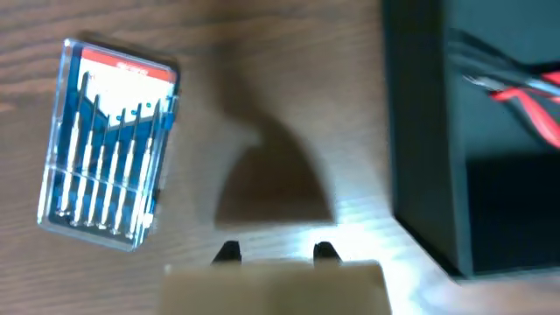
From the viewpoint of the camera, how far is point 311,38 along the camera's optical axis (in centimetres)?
19.0

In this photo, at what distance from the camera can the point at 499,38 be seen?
186 mm

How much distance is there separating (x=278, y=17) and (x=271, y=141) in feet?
0.270

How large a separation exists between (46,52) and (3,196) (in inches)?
4.41

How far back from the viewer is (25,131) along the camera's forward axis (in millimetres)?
201

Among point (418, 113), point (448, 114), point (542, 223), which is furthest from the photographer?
point (542, 223)

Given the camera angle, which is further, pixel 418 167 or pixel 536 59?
pixel 536 59

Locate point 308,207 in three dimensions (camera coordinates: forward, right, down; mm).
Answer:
(210, 19, 37)

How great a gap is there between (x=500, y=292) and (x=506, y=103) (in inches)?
5.79

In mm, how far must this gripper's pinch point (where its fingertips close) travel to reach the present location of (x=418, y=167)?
107

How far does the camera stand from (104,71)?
189mm

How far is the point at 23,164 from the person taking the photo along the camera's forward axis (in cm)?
20.6

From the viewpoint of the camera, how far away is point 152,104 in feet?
0.633

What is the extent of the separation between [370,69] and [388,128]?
0.042 meters

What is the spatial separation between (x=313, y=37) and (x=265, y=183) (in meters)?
0.106

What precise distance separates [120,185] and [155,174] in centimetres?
2.5

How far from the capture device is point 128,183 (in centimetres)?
19.9

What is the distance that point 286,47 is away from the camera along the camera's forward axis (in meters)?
0.191

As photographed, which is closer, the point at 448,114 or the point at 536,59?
the point at 448,114

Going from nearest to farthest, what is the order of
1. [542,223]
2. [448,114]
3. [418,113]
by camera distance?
1. [448,114]
2. [418,113]
3. [542,223]

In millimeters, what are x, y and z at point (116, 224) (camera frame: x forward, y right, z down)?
(204, -119, 48)

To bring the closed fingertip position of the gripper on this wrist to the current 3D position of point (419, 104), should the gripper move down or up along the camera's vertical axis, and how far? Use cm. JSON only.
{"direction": "up", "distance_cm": 6.2}

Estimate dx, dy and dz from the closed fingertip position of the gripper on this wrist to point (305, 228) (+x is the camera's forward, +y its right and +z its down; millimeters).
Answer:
(118, 19, 19)

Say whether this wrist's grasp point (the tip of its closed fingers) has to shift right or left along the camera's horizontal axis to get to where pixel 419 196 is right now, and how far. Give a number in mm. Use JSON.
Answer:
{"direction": "right", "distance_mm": 81}

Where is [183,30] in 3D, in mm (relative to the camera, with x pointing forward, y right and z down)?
(189, -66, -86)

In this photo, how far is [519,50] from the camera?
0.613 ft

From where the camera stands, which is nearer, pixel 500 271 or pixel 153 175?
pixel 500 271
